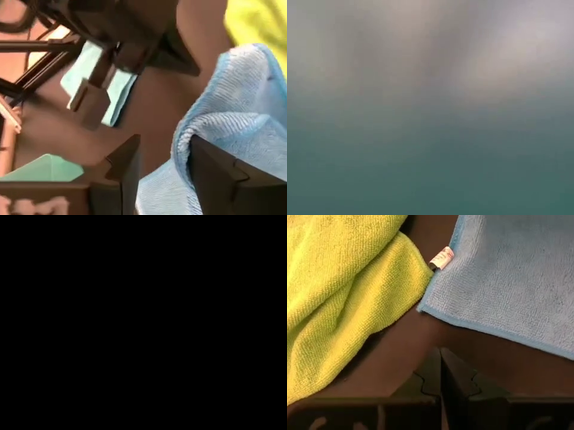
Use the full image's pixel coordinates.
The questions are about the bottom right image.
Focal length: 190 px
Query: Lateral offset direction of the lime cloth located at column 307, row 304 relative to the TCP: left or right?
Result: Left, no doubt.
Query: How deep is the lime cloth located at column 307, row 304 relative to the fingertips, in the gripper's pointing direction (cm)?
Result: The lime cloth located at column 307, row 304: 5.4 centimeters.
